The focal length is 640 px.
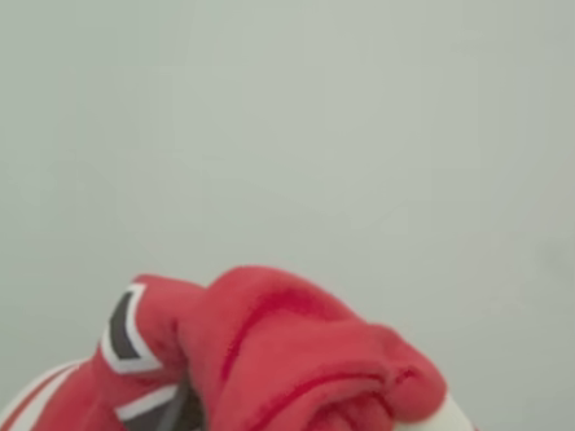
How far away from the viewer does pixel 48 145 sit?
25.92 inches

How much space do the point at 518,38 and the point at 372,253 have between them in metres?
0.215

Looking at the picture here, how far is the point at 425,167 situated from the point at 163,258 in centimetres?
27.4

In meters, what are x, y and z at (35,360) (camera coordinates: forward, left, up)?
(0.722, 0.302, -0.170)

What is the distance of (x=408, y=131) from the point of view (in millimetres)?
591

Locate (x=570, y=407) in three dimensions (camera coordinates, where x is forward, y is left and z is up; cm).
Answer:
(61.9, -27.8, -18.7)

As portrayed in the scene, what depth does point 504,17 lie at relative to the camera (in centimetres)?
55.9

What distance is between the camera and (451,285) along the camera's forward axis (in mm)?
613

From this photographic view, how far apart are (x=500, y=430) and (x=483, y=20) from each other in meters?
0.386

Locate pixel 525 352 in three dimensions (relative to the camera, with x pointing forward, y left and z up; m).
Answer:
(0.614, -0.228, -0.132)

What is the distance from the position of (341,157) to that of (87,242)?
0.284 metres

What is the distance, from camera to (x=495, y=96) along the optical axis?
57.2 cm

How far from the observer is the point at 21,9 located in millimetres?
633

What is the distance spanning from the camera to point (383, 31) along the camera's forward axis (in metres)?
0.579

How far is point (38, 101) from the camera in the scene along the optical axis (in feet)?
2.131

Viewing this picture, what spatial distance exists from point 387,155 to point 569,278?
7.84 inches

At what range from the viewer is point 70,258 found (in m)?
0.683

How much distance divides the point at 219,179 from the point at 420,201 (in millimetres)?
191
